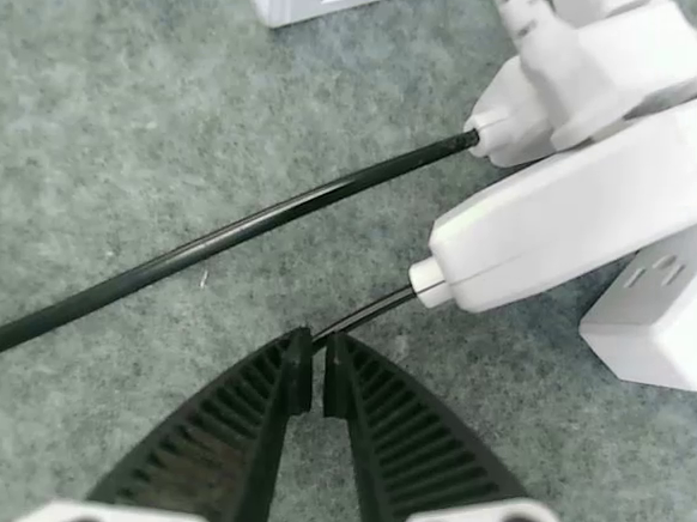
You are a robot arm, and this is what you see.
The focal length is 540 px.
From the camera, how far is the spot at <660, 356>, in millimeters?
120 mm
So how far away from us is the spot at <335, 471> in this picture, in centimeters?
13.7 cm
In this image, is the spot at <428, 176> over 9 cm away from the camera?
yep
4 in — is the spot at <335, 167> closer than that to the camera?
nope
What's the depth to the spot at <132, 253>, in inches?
5.3 in
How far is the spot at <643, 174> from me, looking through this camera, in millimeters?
104 mm
